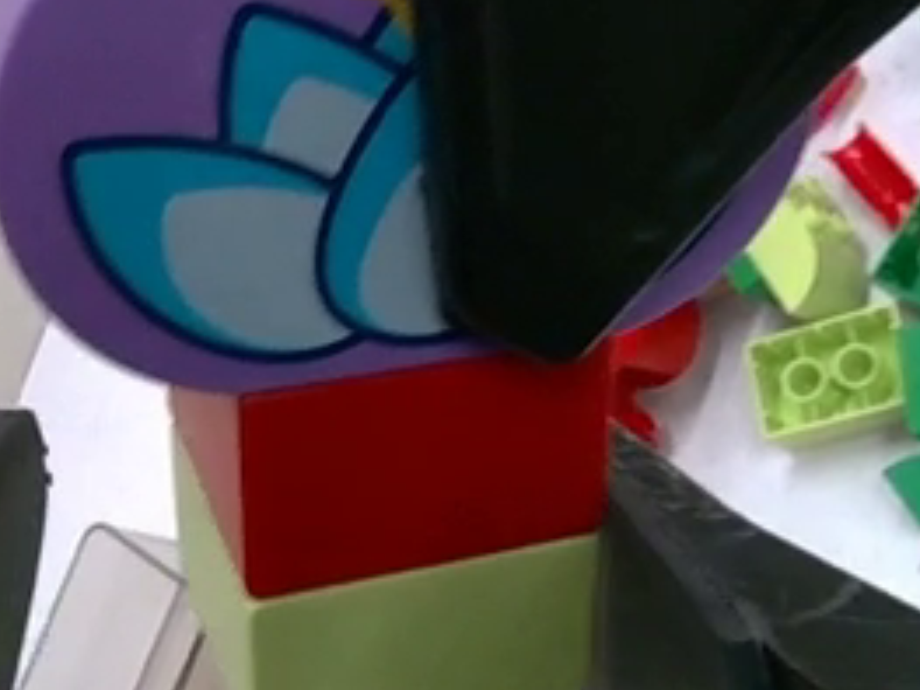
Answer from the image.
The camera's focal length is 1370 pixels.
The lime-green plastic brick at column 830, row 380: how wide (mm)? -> Around 43 millimeters across.
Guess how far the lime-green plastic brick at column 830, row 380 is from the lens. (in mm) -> Somewhere near 412 millimeters.
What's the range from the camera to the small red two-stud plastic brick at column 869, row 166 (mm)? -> 430 millimeters from the camera.
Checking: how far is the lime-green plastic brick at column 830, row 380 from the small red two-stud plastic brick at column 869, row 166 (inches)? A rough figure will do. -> The distance is about 3 inches.
